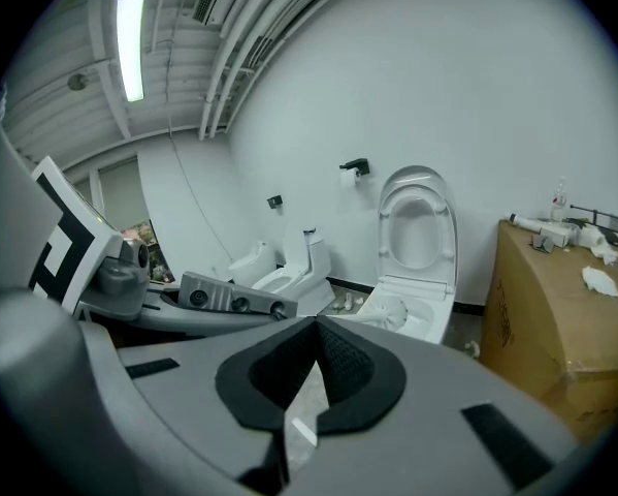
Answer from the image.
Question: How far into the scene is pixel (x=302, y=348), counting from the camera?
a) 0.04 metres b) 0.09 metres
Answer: b

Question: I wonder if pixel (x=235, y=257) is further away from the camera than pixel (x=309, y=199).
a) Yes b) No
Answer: a

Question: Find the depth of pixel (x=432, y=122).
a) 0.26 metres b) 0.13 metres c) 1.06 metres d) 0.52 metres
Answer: d

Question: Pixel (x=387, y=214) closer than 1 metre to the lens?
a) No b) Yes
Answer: b

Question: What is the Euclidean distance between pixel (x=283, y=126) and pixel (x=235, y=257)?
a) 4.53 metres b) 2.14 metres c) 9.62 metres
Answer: b

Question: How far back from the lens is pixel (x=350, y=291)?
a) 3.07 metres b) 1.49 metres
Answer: b

